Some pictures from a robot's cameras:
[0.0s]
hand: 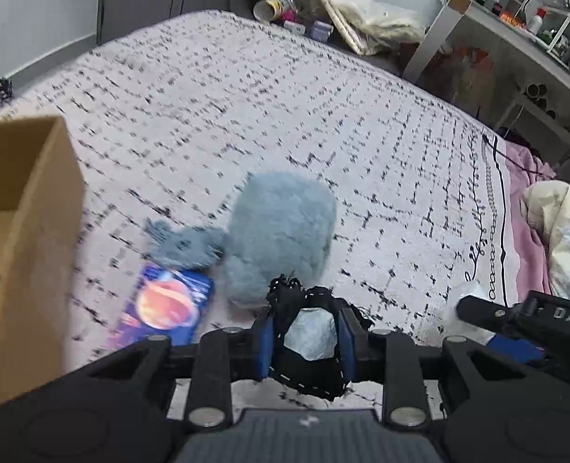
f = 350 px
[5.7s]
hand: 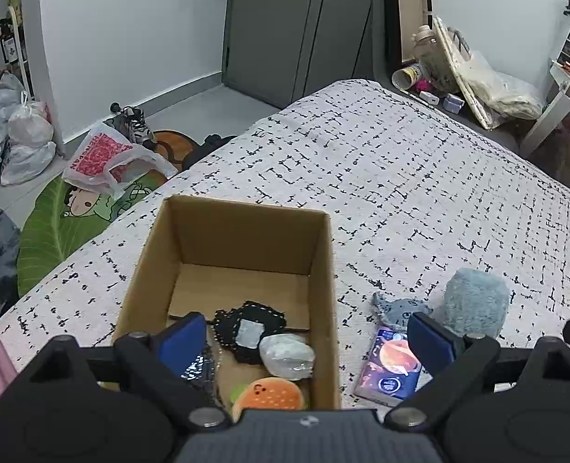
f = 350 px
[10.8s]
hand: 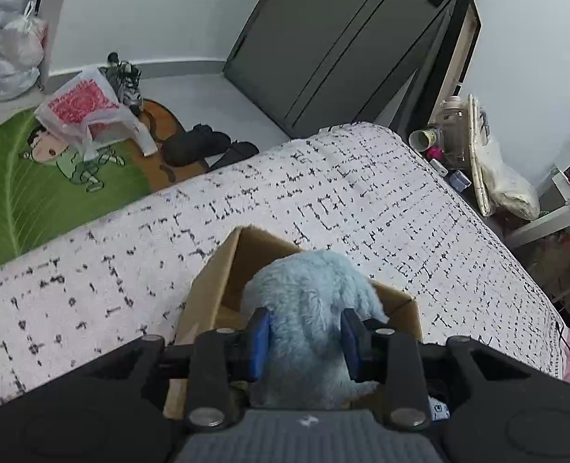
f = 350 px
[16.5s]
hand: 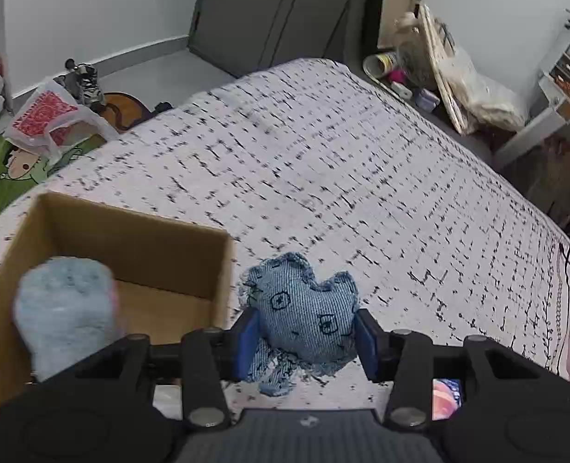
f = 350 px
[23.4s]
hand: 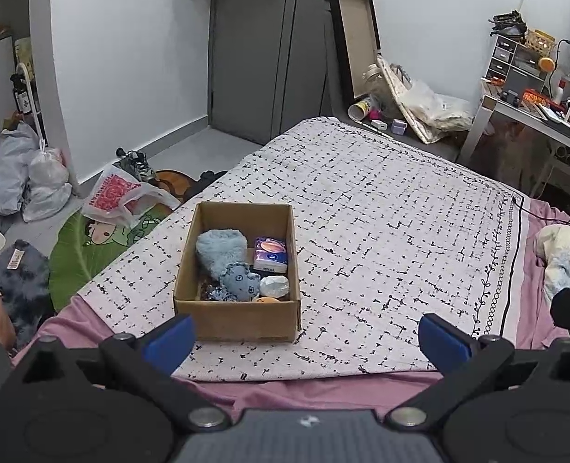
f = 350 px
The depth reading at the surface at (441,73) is 117.8 cm.
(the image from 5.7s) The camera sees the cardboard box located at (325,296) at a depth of 26.6 cm.
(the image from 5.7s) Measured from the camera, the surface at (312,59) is 134.8 cm away.
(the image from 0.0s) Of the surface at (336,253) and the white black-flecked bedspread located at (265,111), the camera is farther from the white black-flecked bedspread located at (265,111).
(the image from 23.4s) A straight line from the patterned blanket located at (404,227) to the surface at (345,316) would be 25.9 cm long.
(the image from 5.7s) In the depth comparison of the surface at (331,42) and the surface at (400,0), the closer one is the surface at (400,0).
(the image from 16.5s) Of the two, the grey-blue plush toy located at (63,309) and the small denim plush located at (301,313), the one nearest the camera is the small denim plush.
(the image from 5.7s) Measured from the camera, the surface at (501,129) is 80.9 cm away.
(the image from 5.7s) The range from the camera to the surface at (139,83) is 128.2 cm.
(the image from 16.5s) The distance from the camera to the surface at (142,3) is 108.6 cm.
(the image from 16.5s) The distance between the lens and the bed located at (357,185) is 44.3 cm.
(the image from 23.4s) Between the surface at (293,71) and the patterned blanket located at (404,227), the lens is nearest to the patterned blanket located at (404,227).
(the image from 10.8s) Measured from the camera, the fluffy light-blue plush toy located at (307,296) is 14.5 cm away.
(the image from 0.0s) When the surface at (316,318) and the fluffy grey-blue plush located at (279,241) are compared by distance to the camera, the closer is the surface at (316,318).
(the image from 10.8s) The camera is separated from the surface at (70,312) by 20.9 cm.
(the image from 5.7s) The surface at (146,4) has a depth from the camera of 105.6 cm.
